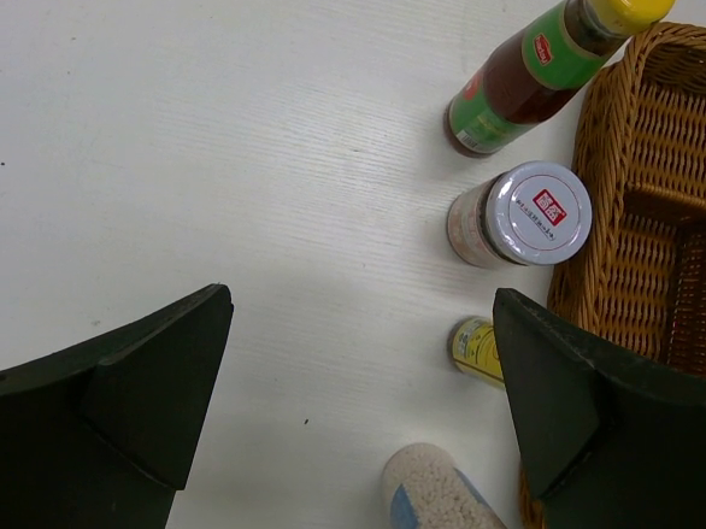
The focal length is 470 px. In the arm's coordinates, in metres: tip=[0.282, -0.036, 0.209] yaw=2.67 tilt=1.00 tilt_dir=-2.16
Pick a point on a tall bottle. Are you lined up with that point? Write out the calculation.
Tall bottle: pixel (531, 76)
Spot straight below the gripper: (321, 294)
Offset right in the image ≈ 0.099 m
Offset up in the image ≈ 0.113 m
Image right, in the arm's axes = (cos(yaw), sin(yaw)) = (cos(2.67), sin(2.67)) = (-0.891, 0.454)
Image up, in the arm's axes = (-sin(yaw), cos(yaw)) = (-0.454, -0.891)
Move = offset right × image right + offset up × image up = 0.099 × (-0.891, 0.454) + 0.113 × (-0.454, -0.891) = (-0.140, -0.056) m
New position = tip + move = (0.282, -0.036) + (-0.140, -0.056) = (0.142, -0.092) m
Length of the move = √((-0.140)² + (-0.056)²) = 0.151 m
Lined up (within 0.02 m)? 0.151 ≥ 0.02, so no
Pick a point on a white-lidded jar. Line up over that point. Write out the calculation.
White-lidded jar: pixel (528, 216)
Spot straight below the gripper: (321, 294)
Offset right in the image ≈ 0.111 m
Offset up in the image ≈ 0.045 m
Image right, in the arm's axes = (cos(yaw), sin(yaw)) = (cos(2.67), sin(2.67)) = (-0.891, 0.454)
Image up, in the arm's axes = (-sin(yaw), cos(yaw)) = (-0.454, -0.891)
Move = offset right × image right + offset up × image up = 0.111 × (-0.891, 0.454) + 0.045 × (-0.454, -0.891) = (-0.119, 0.010) m
New position = tip + move = (0.282, -0.036) + (-0.119, 0.010) = (0.163, -0.026) m
Length of the move = √((-0.119)² + 0.010²) = 0.119 m
Lined up to begin with (within 0.02 m)? 0.119 ≥ 0.02, so no
